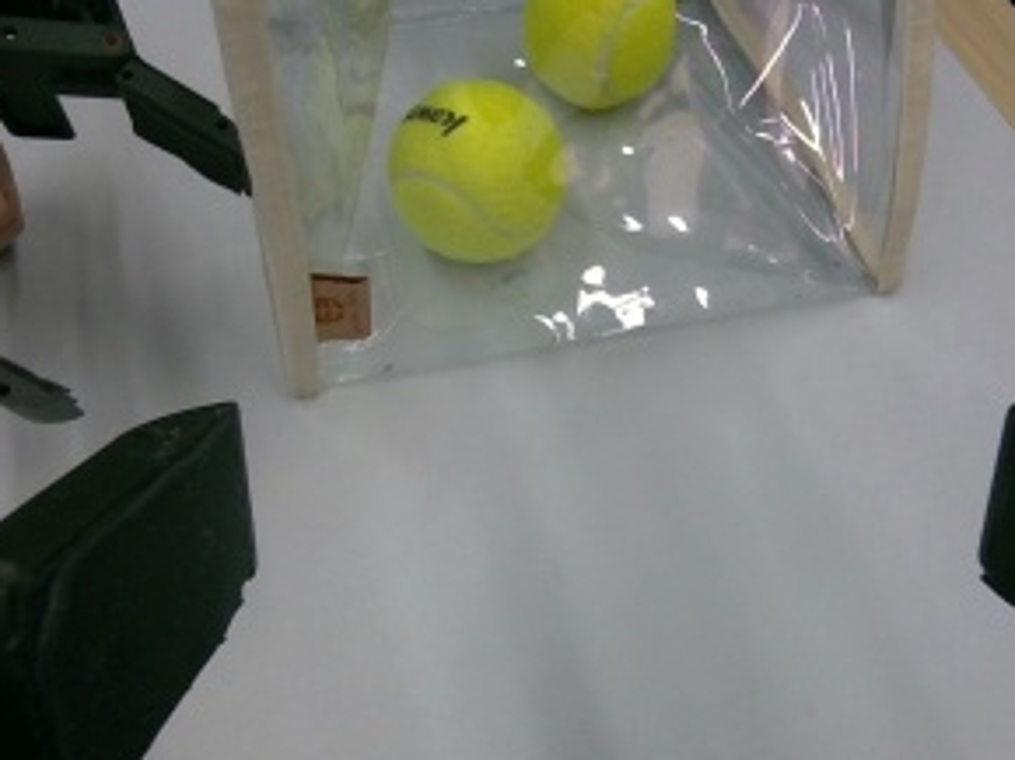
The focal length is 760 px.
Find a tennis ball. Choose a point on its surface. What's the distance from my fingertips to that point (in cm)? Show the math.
Where the fingertips would meet: pixel (611, 425), depth ~ 11.2 cm
Tennis ball: pixel (477, 145), depth ~ 25.6 cm
Forward = object depth - fingertip depth = 25.6 - 11.2 = 14.4 cm
Right of the fingertips ~ -3.4 cm
Down from the fingertips ~ -8.6 cm
Straight-line distance = sqrt(forward**2 + right**2 + down**2) = sqrt(14.4**2 + (-3.4)**2 + (-8.6)**2) = 17.1 cm
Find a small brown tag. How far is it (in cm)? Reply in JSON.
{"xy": [344, 299], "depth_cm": 23.8}
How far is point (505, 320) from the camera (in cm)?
29.8
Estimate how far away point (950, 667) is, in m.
0.252
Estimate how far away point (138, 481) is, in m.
0.067
